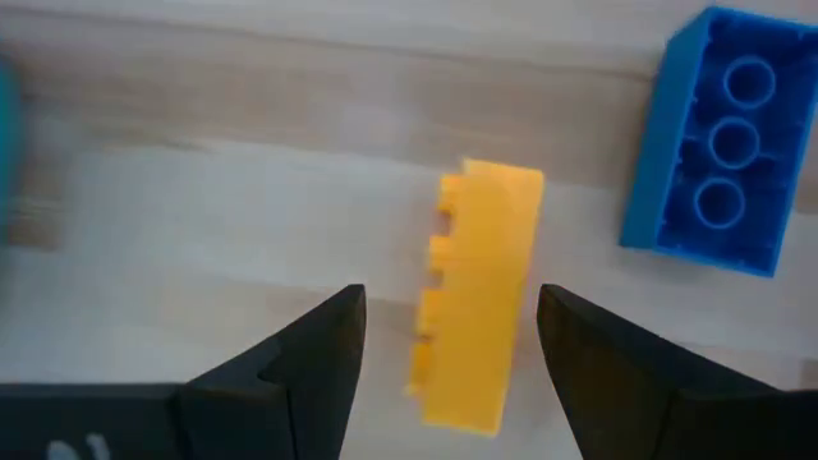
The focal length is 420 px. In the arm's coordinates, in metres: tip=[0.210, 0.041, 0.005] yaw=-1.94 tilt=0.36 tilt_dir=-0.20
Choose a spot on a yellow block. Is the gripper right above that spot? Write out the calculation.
Yellow block: pixel (479, 291)
Going straight down, the gripper lands at: (454, 302)
Error right in the picture ≈ 0.006 m
Error up in the picture ≈ 0.003 m
Picture right, in the arm's axes = (cos(yaw), sin(yaw)) = (cos(-1.94), sin(-1.94)) = (-0.361, -0.933)
Picture up, in the arm's axes = (-sin(yaw), cos(yaw)) = (0.933, -0.361)
Move = error right × picture right + error up × picture up = 0.006 × (-0.361, -0.933) + 0.003 × (0.933, -0.361) = (0.001, -0.007) m
Goal = tip + move = (0.210, 0.041) + (0.001, -0.007) = (0.211, 0.034) m
Distance to move = √(0.001² + (-0.007)²) = 0.007 m
Lined up (within 0.02 m)? 0.007 < 0.02, so yes
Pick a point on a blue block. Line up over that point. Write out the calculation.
Blue block: pixel (720, 164)
Going straight down, the gripper lands at: (454, 302)
Error right in the picture ≈ 0.070 m
Error up in the picture ≈ 0.037 m
Picture right, in the arm's axes = (cos(yaw), sin(yaw)) = (cos(-1.94), sin(-1.94)) = (-0.361, -0.933)
Picture up, in the arm's axes = (-sin(yaw), cos(yaw)) = (0.933, -0.361)
Move = error right × picture right + error up × picture up = 0.070 × (-0.361, -0.933) + 0.037 × (0.933, -0.361) = (0.009, -0.079) m
Goal = tip + move = (0.210, 0.041) + (0.009, -0.079) = (0.219, -0.038) m
Distance to move = √(0.009² + (-0.079)²) = 0.080 m
Lined up already (within 0.02 m)? 0.080 ≥ 0.02, so no
